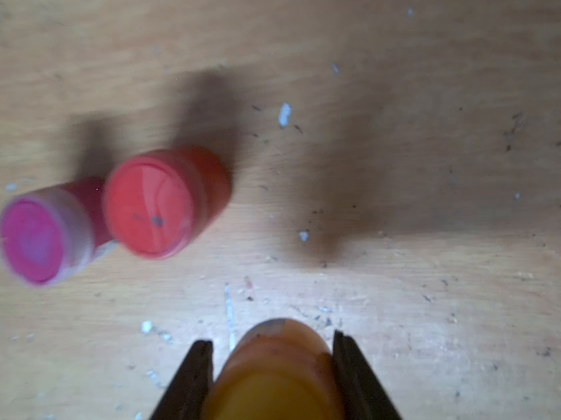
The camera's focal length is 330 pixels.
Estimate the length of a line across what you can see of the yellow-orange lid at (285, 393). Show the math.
Actual span ~ 2.8 cm
Opposite edges: (208, 393), (340, 393)
Span in the image = 340 - 208 = 132 px
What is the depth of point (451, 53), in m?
0.11
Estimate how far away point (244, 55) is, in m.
0.13
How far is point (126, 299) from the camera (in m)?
0.15
